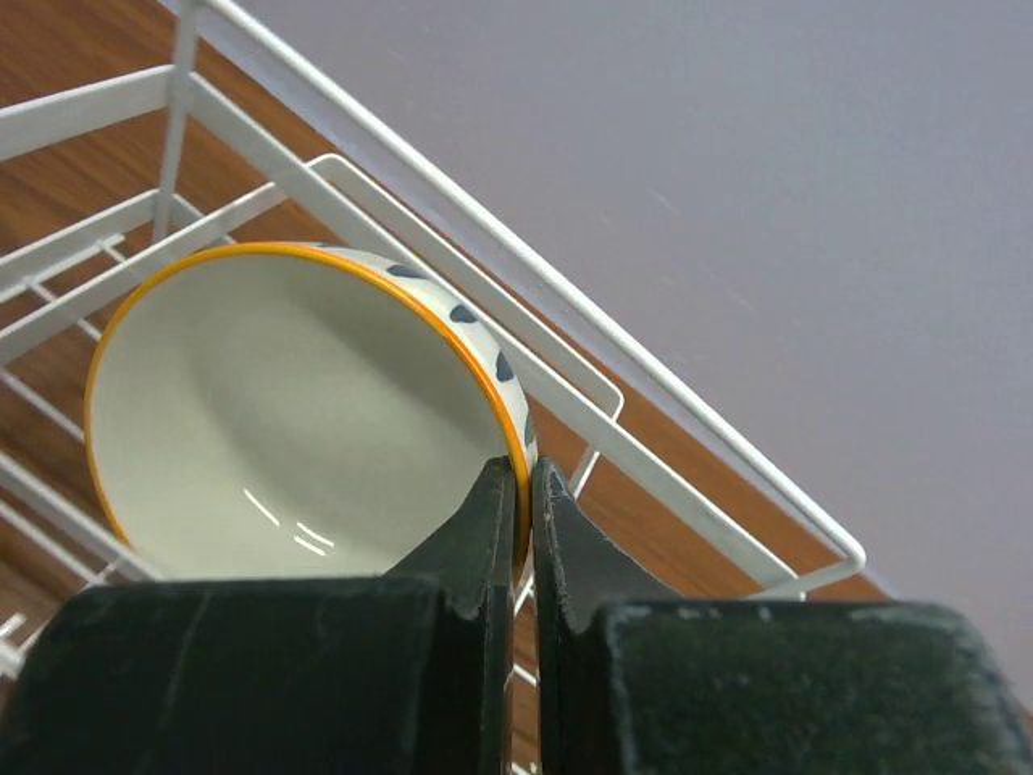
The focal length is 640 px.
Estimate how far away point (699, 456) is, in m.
0.39
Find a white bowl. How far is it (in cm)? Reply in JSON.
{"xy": [299, 404], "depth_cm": 15.9}
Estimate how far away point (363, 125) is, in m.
0.17
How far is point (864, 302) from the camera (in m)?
0.32
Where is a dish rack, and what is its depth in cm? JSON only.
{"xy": [123, 100], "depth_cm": 17.8}
